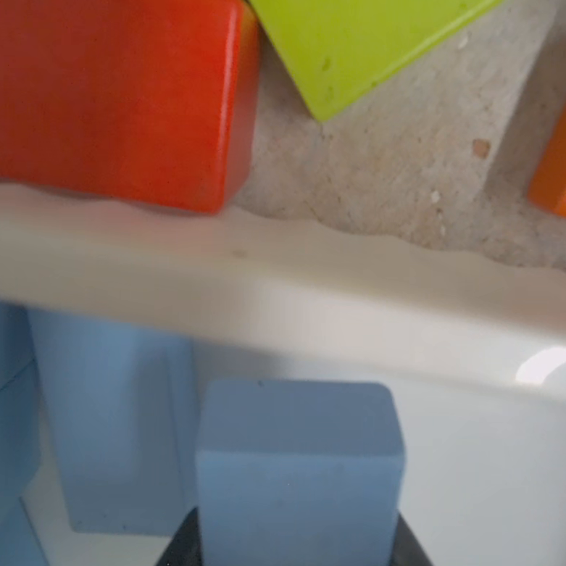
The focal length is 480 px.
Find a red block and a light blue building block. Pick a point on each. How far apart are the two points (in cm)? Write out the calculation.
Red block: pixel (29, 72), depth: about 7.0 cm
Light blue building block: pixel (299, 446), depth: about 6.6 cm
Offset across the image: about 6.3 cm
Depth offset = 7.0 - 6.6 = 0.4 cm
Total distance = sqrt(offset across the image^2 + depth offset^2) = sqrt(6.3^2 + 0.4^2) = 6.3 cm
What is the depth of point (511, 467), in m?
0.11
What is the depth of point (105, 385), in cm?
9.0
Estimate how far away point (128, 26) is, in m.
0.07
